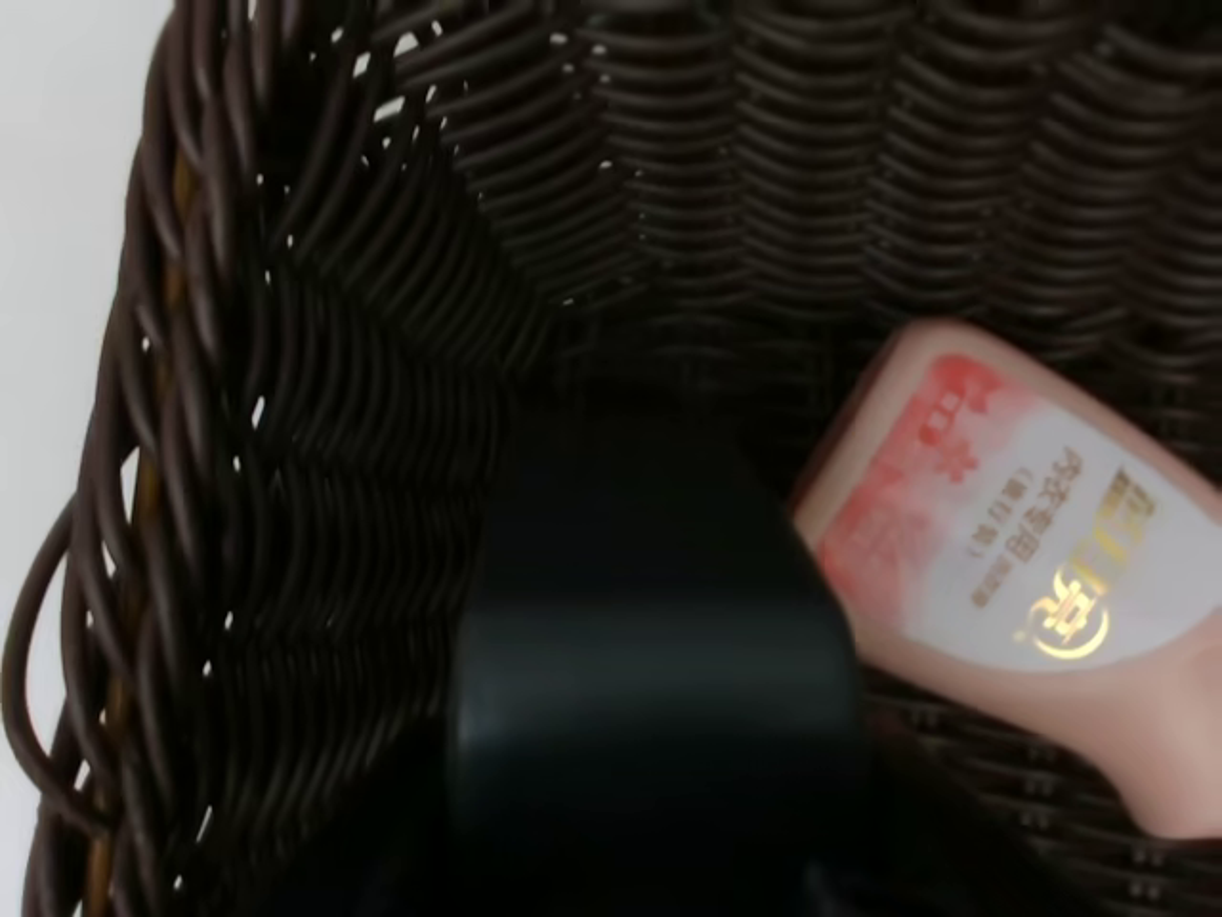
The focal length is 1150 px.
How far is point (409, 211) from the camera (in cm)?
16.8
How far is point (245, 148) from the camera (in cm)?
13.6
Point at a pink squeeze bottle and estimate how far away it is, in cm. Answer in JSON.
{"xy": [1041, 574], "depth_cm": 18.2}
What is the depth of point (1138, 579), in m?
0.181
